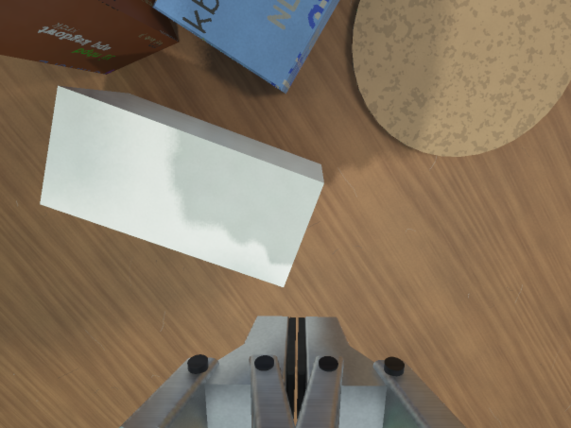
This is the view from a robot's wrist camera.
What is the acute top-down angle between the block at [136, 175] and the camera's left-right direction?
19 degrees
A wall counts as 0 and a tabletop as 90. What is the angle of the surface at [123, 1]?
0 degrees
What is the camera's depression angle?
73 degrees
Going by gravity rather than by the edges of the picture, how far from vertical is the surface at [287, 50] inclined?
90 degrees
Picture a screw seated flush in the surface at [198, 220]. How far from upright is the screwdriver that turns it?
0 degrees
